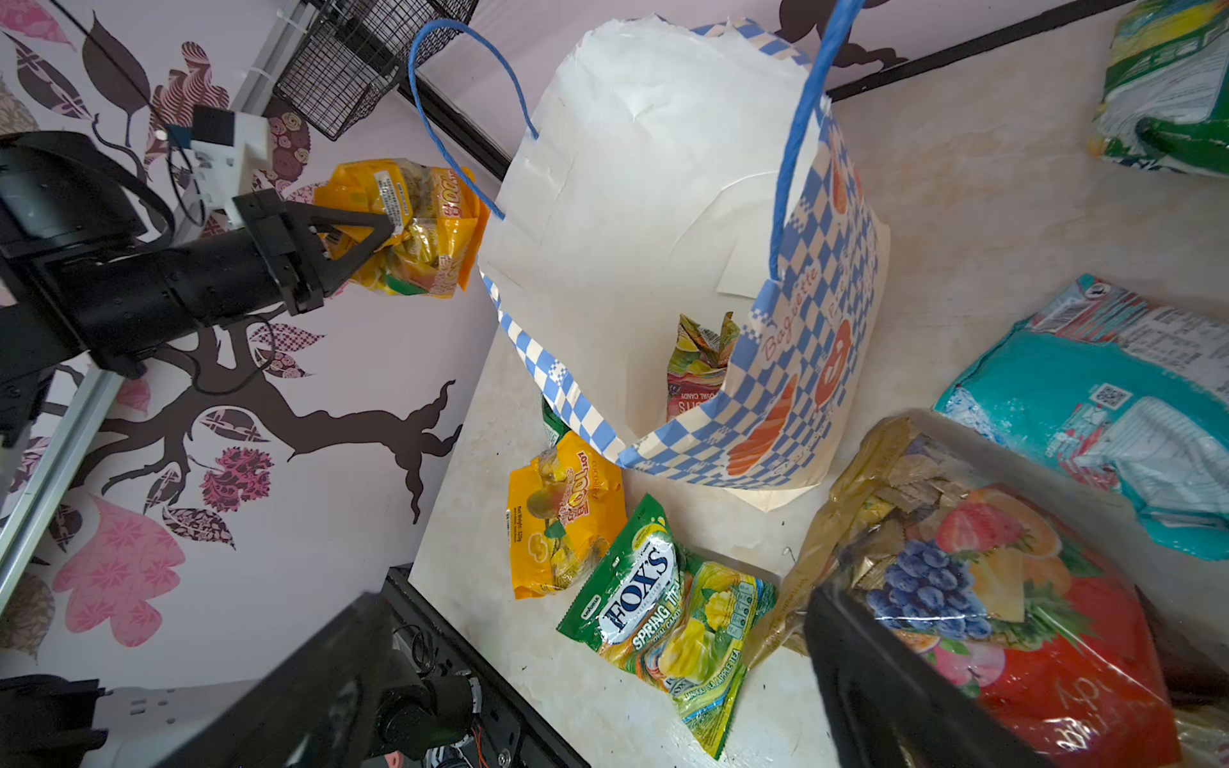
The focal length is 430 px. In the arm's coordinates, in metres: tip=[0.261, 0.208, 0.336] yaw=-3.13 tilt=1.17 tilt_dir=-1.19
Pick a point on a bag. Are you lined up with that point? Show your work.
Bag: pixel (646, 196)
Spot straight below the gripper: (896, 652)
Error right in the picture ≈ -0.080 m
Error up in the picture ≈ 0.371 m
Picture right, in the arm's axes = (cos(yaw), sin(yaw)) = (cos(-3.13), sin(-3.13)) = (-1.000, -0.012)
Picture up, in the arm's axes = (-sin(yaw), cos(yaw)) = (0.012, -1.000)
Move = error right × picture right + error up × picture up = -0.080 × (-1.000, -0.012) + 0.371 × (0.012, -1.000) = (0.084, -0.370) m
Target = tip + move = (0.261, 0.208) + (0.084, -0.370) = (0.345, -0.162) m
Distance to move = √(0.084² + (-0.370)²) = 0.379 m
Lined up (within 0.02 m)? 0.379 ≥ 0.02, so no
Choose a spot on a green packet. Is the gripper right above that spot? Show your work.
Green packet: pixel (663, 612)
Spot straight below the gripper: (896, 652)
Error right in the picture ≈ -0.168 m
Error up in the picture ≈ 0.029 m
Picture right, in the arm's axes = (cos(yaw), sin(yaw)) = (cos(-3.13), sin(-3.13)) = (-1.000, -0.012)
Picture up, in the arm's axes = (-sin(yaw), cos(yaw)) = (0.012, -1.000)
Move = error right × picture right + error up × picture up = -0.168 × (-1.000, -0.012) + 0.029 × (0.012, -1.000) = (0.168, -0.027) m
Target = tip + move = (0.261, 0.208) + (0.168, -0.027) = (0.429, 0.181) m
Distance to move = √(0.168² + (-0.027)²) = 0.170 m
Lined up (within 0.02 m)? 0.170 ≥ 0.02, so no
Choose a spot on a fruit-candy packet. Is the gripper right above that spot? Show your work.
Fruit-candy packet: pixel (565, 494)
Spot straight below the gripper: (896, 652)
Error right in the picture ≈ -0.262 m
Error up in the picture ≈ 0.138 m
Picture right, in the arm's axes = (cos(yaw), sin(yaw)) = (cos(-3.13), sin(-3.13)) = (-1.000, -0.012)
Picture up, in the arm's axes = (-sin(yaw), cos(yaw)) = (0.012, -1.000)
Move = error right × picture right + error up × picture up = -0.262 × (-1.000, -0.012) + 0.138 × (0.012, -1.000) = (0.264, -0.135) m
Target = tip + move = (0.261, 0.208) + (0.264, -0.135) = (0.525, 0.073) m
Distance to move = √(0.264² + (-0.135)²) = 0.297 m
Lined up (within 0.02 m)? 0.297 ≥ 0.02, so no
